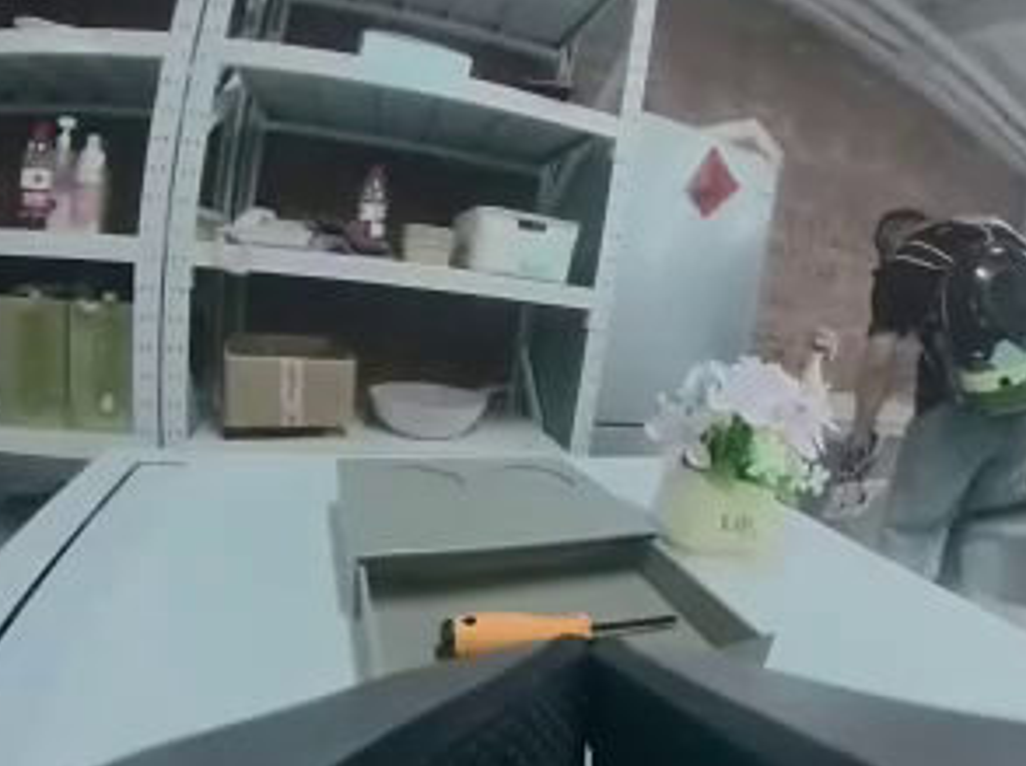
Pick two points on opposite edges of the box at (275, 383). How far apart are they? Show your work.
Actual size ~ 27.8 cm
Edges: (225, 383), (355, 383)
Size in pixels = 355 - 225 = 130 px
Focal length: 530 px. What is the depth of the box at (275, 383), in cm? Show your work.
Distance from the camera = focal length * actual size / size in pixels = 530 * 27.8 / 130 = 113.3 cm
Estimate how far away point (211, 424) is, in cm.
111.9
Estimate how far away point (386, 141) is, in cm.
153.7
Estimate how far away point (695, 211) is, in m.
1.386
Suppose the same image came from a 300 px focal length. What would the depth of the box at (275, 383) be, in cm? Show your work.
Distance from the camera = focal length * actual size / size in pixels = 300 * 27.8 / 130 = 64.2 cm
